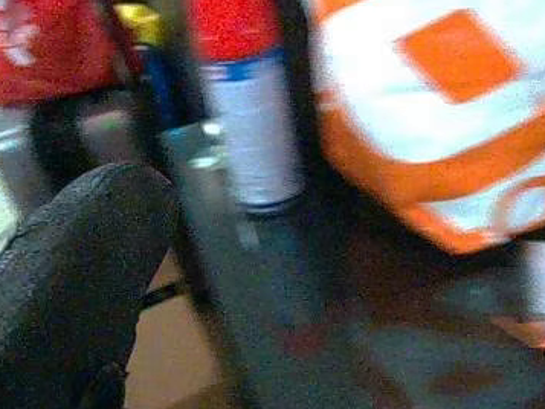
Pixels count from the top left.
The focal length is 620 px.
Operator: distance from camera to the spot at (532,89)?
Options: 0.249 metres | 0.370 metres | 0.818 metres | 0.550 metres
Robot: 0.370 metres
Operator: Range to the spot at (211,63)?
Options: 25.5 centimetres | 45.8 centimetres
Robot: 45.8 centimetres
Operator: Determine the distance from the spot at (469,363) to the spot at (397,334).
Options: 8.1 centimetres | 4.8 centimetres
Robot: 4.8 centimetres
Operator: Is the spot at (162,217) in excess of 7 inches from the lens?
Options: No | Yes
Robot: No
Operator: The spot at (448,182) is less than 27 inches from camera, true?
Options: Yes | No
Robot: Yes
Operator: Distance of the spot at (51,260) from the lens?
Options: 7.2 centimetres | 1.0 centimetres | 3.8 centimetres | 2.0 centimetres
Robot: 7.2 centimetres
